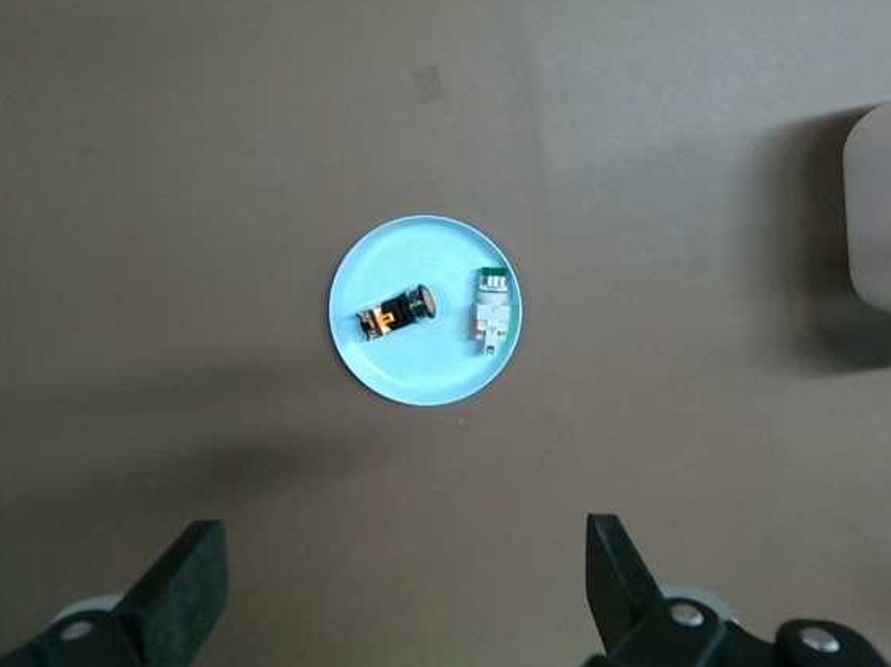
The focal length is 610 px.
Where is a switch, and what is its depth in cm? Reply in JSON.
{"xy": [399, 312], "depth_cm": 57.3}
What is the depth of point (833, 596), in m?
0.644
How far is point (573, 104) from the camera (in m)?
0.574
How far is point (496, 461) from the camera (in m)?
0.624
